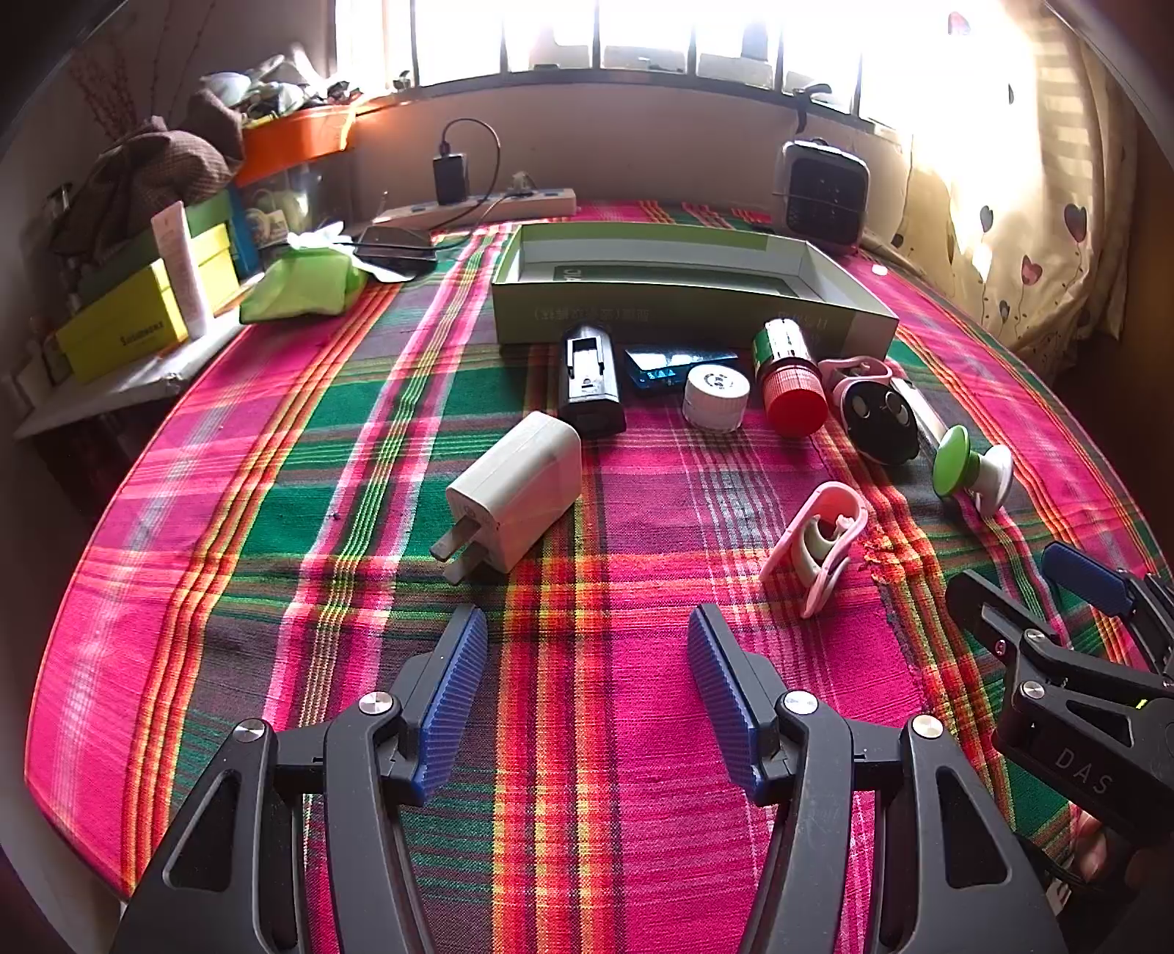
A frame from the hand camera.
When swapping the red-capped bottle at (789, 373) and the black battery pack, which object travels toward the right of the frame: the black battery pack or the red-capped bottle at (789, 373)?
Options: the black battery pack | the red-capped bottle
the black battery pack
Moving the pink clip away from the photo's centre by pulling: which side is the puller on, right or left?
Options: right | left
right
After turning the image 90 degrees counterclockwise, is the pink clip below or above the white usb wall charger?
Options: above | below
above
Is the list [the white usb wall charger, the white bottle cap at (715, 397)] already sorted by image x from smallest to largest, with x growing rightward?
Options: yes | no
yes
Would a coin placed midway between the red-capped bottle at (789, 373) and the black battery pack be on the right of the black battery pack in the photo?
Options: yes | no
yes
